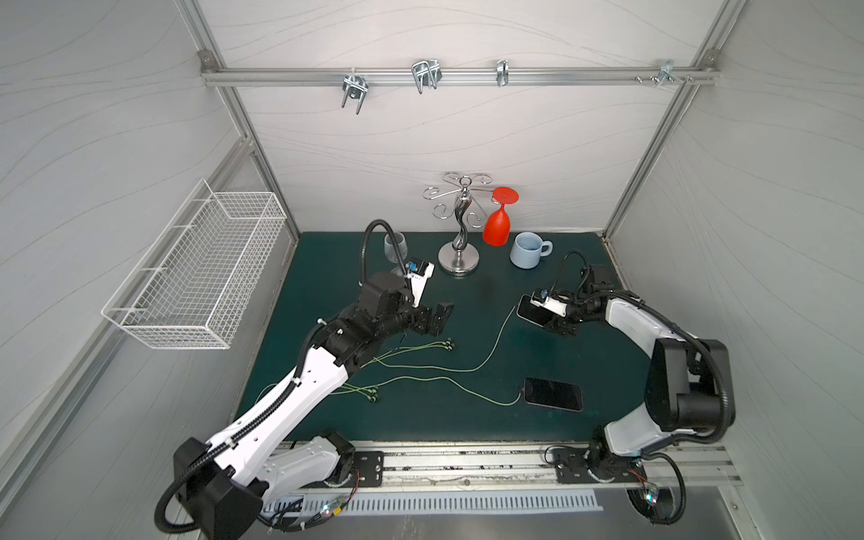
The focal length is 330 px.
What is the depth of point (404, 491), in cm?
72.6
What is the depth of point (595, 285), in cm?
74.9
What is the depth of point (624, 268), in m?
1.199
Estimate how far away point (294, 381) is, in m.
0.461
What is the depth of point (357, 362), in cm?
51.2
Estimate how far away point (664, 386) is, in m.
0.472
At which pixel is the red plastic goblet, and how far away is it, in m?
(497, 225), 0.993 m
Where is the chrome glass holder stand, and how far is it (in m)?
(461, 258), 1.158 m
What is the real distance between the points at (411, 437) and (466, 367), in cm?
22.0
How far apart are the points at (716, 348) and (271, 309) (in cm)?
107.4
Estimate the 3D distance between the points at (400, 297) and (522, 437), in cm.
51.1
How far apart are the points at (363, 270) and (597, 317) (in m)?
0.500
